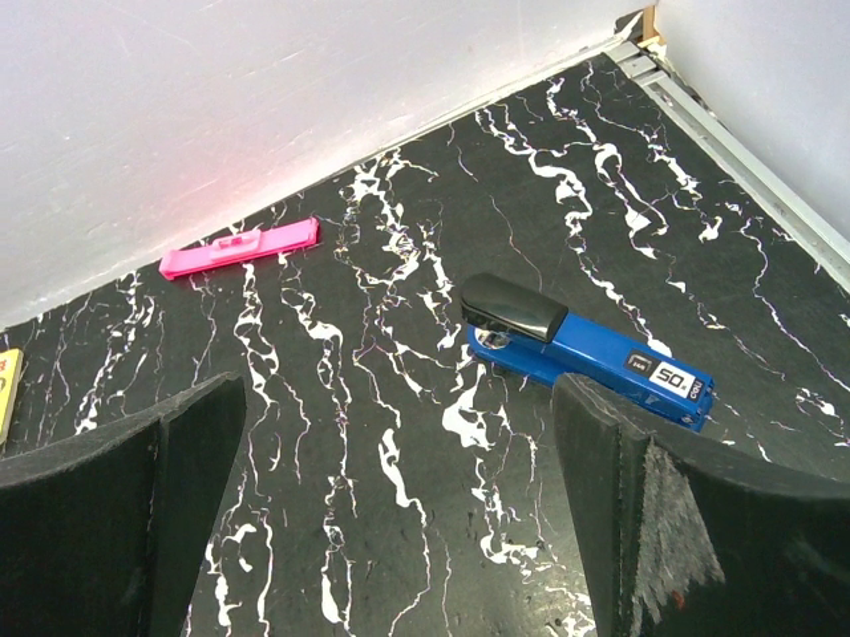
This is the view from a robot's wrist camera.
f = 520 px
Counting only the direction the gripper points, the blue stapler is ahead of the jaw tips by 0.099 m.
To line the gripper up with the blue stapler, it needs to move 0.064 m to the right.
